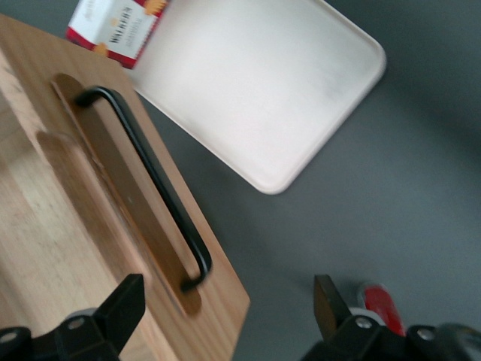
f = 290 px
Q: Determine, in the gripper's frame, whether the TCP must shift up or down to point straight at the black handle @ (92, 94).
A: up
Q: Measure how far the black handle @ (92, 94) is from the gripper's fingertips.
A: 15.6cm
